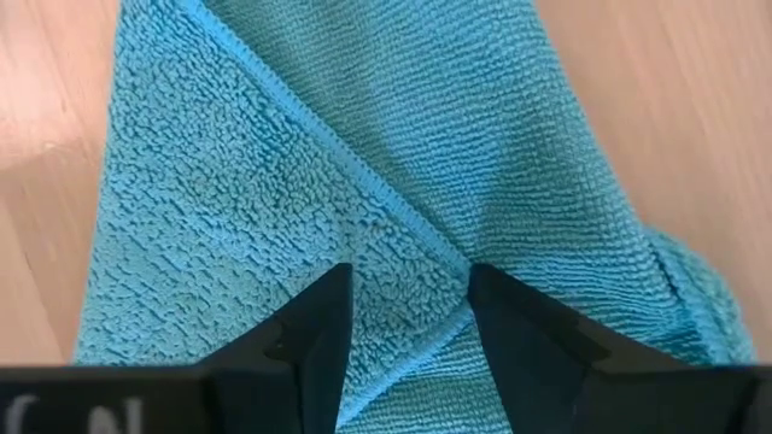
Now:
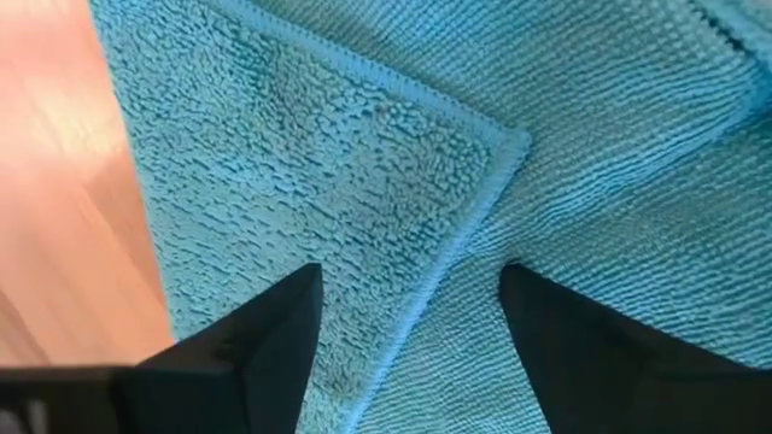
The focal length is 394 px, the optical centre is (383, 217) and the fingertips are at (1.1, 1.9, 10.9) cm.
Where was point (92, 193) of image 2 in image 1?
[0, 184]
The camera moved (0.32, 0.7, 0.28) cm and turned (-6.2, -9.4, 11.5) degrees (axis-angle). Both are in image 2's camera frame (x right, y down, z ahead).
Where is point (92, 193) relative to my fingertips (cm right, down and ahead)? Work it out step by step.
Same point in image 1: (0, 184)
Lens distortion: small, but the shift is too small to rely on once the turn is undone
Estimated depth ≈ 15.6 cm
Right of the camera ≈ -11.7 cm
Down from the camera ≈ -1.0 cm
From the fingertips = (right, down, depth) − fingertips = (-11.7, -1.0, 15.6) − (1.1, 1.9, 10.9) = (-12.8, -2.9, 4.7) cm
If I closed now, would that point be between the fingertips? no
